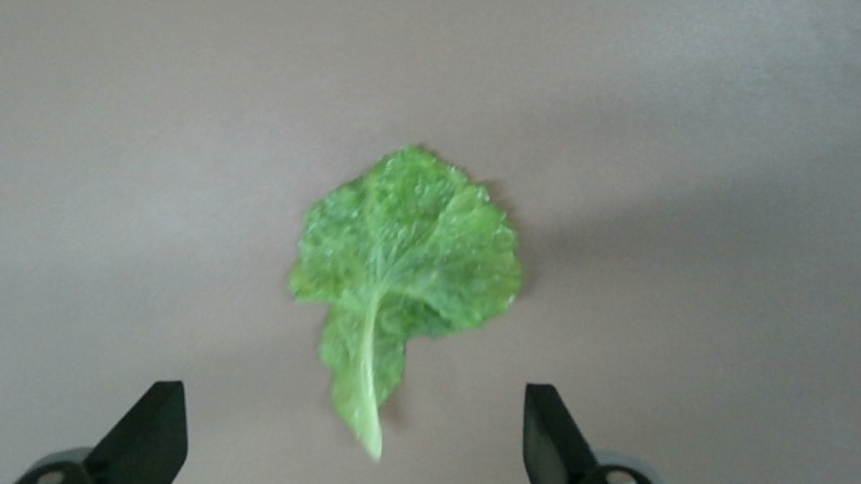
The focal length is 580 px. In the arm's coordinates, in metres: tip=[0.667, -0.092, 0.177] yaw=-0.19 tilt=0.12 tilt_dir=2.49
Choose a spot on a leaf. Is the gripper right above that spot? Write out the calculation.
Leaf: pixel (407, 250)
Going straight down, the gripper lands at: (403, 296)
Gap right in the picture ≈ 0.003 m
Gap up in the picture ≈ 0.027 m
Picture right, in the arm's axes = (cos(yaw), sin(yaw)) = (cos(-0.19), sin(-0.19)) = (0.982, -0.189)
Picture up, in the arm's axes = (-sin(yaw), cos(yaw)) = (0.189, 0.982)
Move = gap right × picture right + gap up × picture up = 0.003 × (0.982, -0.189) + 0.027 × (0.189, 0.982) = (0.008, 0.026) m
Goal = tip + move = (0.667, -0.092) + (0.008, 0.026) = (0.675, -0.066) m
Length of the move = √(0.008² + 0.026²) = 0.027 m
Lined up (within 0.02 m)? 0.027 ≥ 0.02, so no
